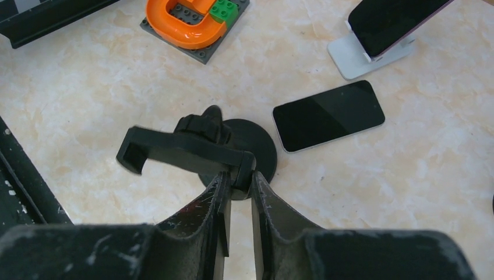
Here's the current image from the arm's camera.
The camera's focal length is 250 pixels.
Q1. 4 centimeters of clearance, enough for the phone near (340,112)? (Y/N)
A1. N

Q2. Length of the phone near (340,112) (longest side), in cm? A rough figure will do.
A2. 15 centimeters, roughly.

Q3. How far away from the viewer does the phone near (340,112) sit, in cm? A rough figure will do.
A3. That's 35 centimeters.

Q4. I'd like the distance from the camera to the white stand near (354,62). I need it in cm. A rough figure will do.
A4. 37 centimeters or so.

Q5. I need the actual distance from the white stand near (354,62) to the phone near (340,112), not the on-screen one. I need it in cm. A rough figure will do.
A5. ~8 centimeters

